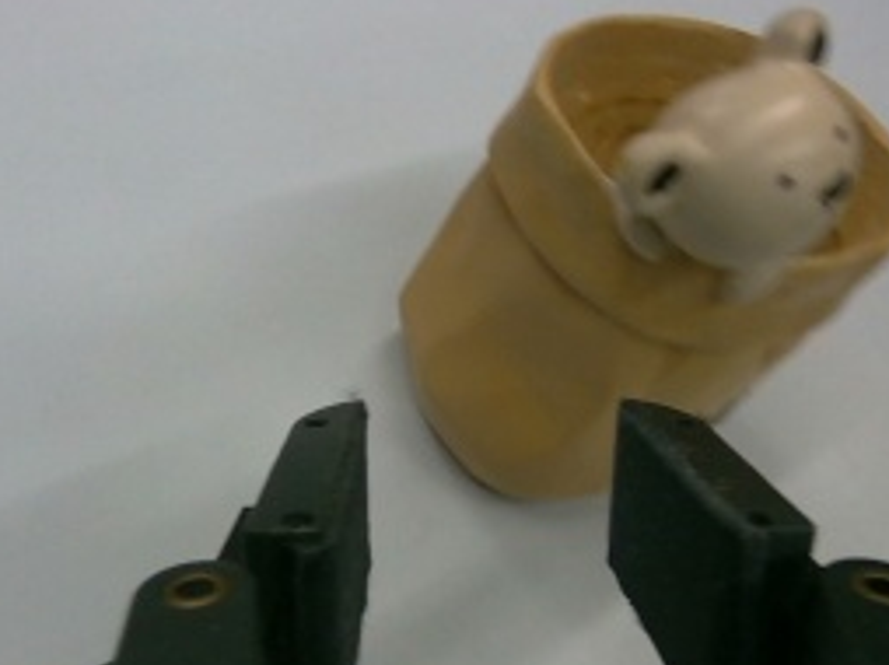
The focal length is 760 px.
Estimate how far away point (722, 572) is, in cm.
7.4
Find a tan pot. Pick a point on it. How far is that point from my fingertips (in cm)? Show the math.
Where the fingertips would meet: pixel (495, 460), depth ≈ 11.4 cm
Tan pot: pixel (558, 327), depth ≈ 13.5 cm
Forward = object depth - fingertip depth = 13.5 - 11.4 = 2.1 cm
Right of the fingertips ≈ 1.3 cm
Down from the fingertips ≈ -2.2 cm
Total distance = √(forward² + right² + down²) = √(2.1² + 1.3² + (-2.2)²) = 3.3 cm
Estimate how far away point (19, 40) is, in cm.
21.9
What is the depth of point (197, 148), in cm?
21.2
